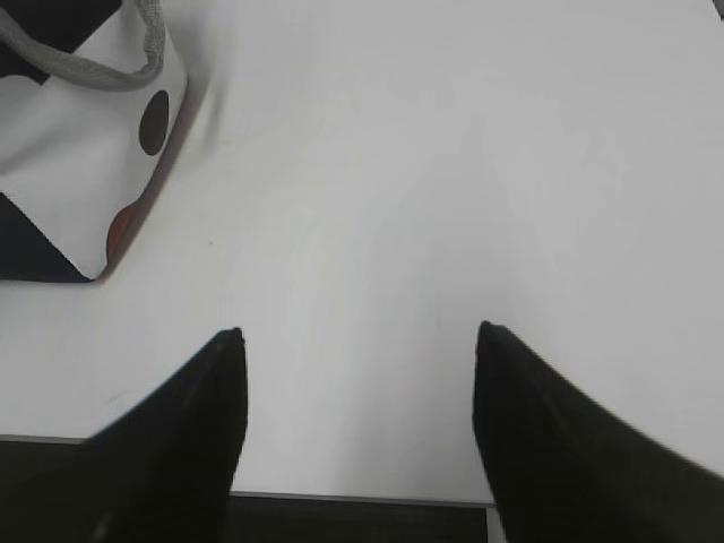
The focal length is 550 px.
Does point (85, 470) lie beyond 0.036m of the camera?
yep

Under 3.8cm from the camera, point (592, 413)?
nope

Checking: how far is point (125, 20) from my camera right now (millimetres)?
About 369mm.

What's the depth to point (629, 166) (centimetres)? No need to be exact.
44cm from the camera.

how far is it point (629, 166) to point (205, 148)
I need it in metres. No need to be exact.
It's about 0.34m.

